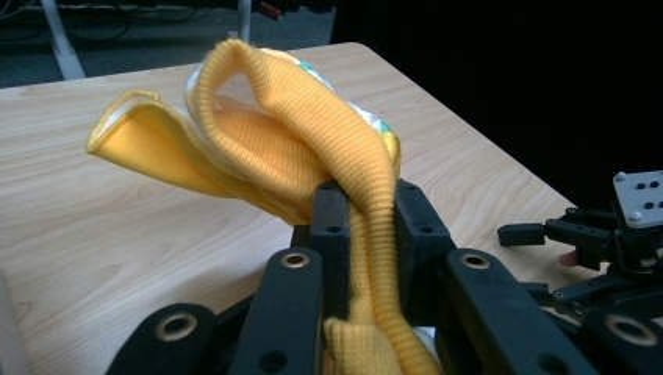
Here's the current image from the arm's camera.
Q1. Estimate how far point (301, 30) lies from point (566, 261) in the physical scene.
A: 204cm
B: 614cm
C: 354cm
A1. A

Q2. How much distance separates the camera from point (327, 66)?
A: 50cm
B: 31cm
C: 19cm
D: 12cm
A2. A

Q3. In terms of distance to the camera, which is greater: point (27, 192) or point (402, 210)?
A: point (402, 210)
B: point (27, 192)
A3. B

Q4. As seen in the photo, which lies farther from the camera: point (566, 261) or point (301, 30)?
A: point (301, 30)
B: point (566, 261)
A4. A

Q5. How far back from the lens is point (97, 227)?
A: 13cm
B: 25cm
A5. B

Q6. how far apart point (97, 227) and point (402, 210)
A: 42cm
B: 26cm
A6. B

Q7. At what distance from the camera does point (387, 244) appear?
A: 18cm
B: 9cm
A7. B

